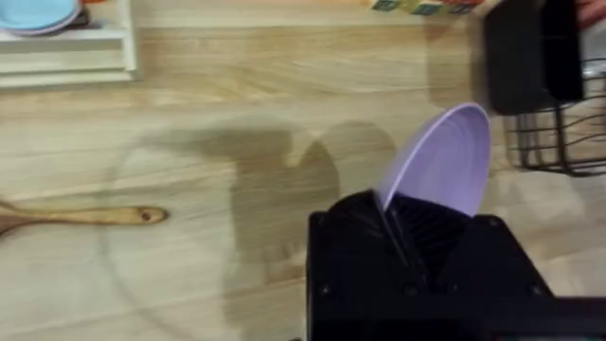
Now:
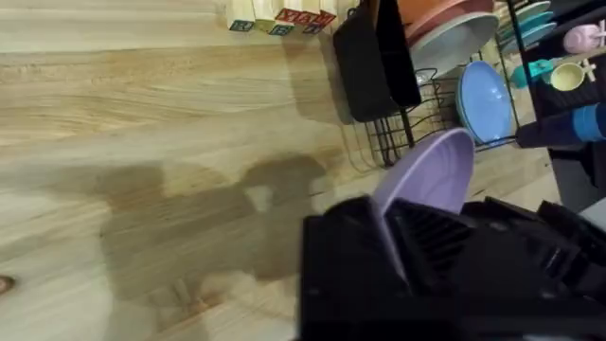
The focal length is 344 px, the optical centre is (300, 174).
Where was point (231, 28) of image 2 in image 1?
[374, 7]
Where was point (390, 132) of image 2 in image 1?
[535, 130]
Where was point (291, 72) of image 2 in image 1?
[428, 55]
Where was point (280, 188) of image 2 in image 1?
hidden
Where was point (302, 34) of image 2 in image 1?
[448, 14]
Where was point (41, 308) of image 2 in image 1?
[184, 239]
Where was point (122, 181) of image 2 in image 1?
[256, 145]
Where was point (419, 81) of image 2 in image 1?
[587, 74]
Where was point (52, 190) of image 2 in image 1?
[202, 145]
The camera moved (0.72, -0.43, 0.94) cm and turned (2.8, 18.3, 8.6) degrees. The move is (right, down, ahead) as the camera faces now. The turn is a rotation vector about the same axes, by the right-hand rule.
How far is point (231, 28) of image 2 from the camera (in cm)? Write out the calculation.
In image 1: (374, 7)
Lens distortion: small
With the camera's turn undone = (374, 7) rotated by (-2.8, -18.3, -8.6) degrees = (239, 27)
Shift in x = 239 − 231 = 8 px, too small to triangulate
Depth ≈ 47.0 cm
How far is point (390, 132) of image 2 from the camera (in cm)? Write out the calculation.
In image 1: (535, 130)
Lens distortion: small
With the camera's turn undone = (535, 130) rotated by (-2.8, -18.3, -8.6) degrees = (392, 130)
Shift in x = 392 − 390 = 2 px, too small to triangulate
Depth ≈ 59.6 cm
